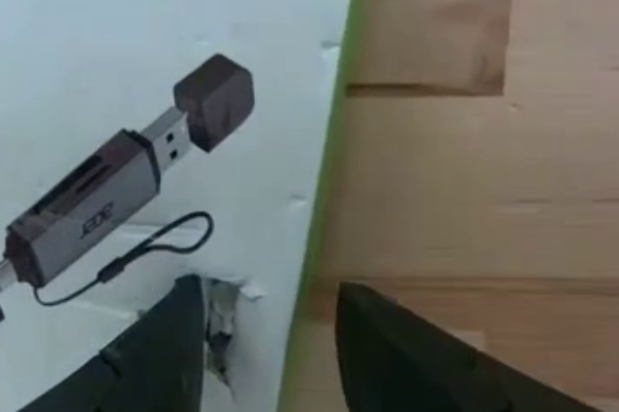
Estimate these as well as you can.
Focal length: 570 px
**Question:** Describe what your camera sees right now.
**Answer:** A white package with a green edge lies on a light wooden surface, filling the left side of the view. It shows an Acer USB device with its cap off and a looped cord, and its surface is torn lower down. Your two dark gripper fingers reach in from the bottom, one over the package and one over the wood.

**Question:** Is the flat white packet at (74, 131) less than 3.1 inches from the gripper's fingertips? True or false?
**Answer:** True.

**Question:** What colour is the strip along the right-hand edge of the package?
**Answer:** The strip along that edge is green.

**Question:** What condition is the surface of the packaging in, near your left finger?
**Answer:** Torn, with a ragged hole

